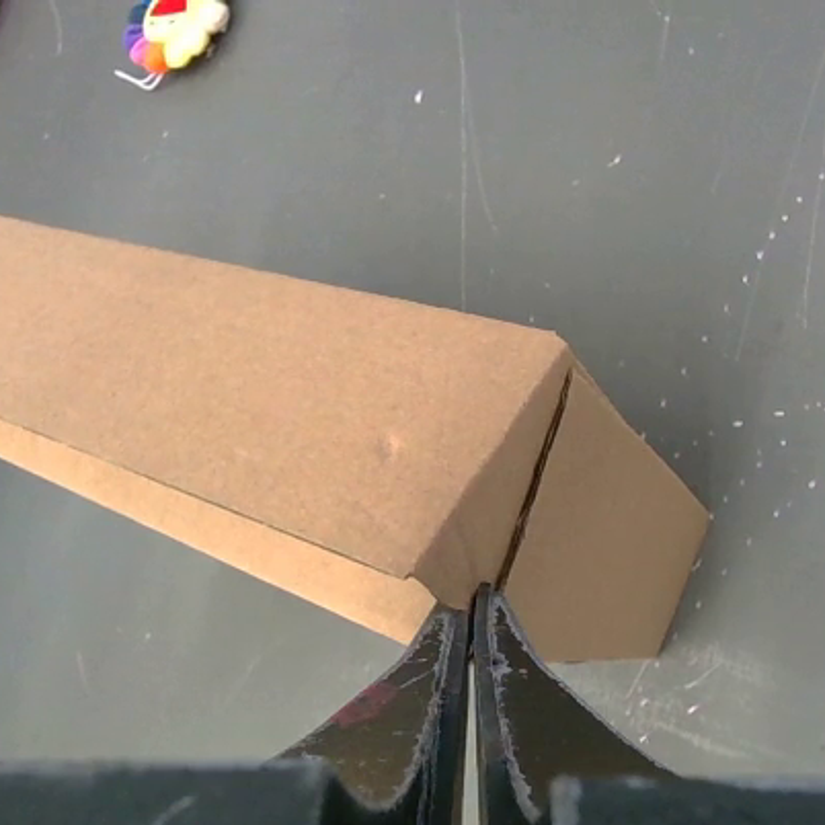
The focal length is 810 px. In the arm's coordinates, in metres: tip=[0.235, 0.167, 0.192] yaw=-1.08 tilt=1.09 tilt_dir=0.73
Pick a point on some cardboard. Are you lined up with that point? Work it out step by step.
Cardboard: pixel (382, 456)
Going straight down, the gripper lands at: (571, 615)
Offset right in the picture ≈ -0.009 m
Offset up in the picture ≈ 0.026 m
Picture right, in the arm's axes = (cos(yaw), sin(yaw)) = (cos(-1.08), sin(-1.08)) = (0.471, -0.882)
Picture up, in the arm's axes = (-sin(yaw), cos(yaw)) = (0.882, 0.471)
Move = offset right × picture right + offset up × picture up = -0.009 × (0.471, -0.882) + 0.026 × (0.882, 0.471) = (0.019, 0.020) m
Target = tip + move = (0.235, 0.167) + (0.019, 0.020) = (0.254, 0.187) m
Distance to move = √(0.019² + 0.020²) = 0.028 m
Lined up (within 0.02 m)? 0.028 ≥ 0.02, so no
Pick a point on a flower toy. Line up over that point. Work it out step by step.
Flower toy: pixel (169, 31)
Going straight down, the gripper lands at: (571, 615)
Offset right in the picture ≈ -0.260 m
Offset up in the picture ≈ 0.324 m
Picture right, in the arm's axes = (cos(yaw), sin(yaw)) = (cos(-1.08), sin(-1.08)) = (0.471, -0.882)
Picture up, in the arm's axes = (-sin(yaw), cos(yaw)) = (0.882, 0.471)
Move = offset right × picture right + offset up × picture up = -0.260 × (0.471, -0.882) + 0.324 × (0.882, 0.471) = (0.163, 0.382) m
Target = tip + move = (0.235, 0.167) + (0.163, 0.382) = (0.398, 0.549) m
Distance to move = √(0.163² + 0.382²) = 0.415 m
Already lined up (within 0.02 m)? 0.415 ≥ 0.02, so no
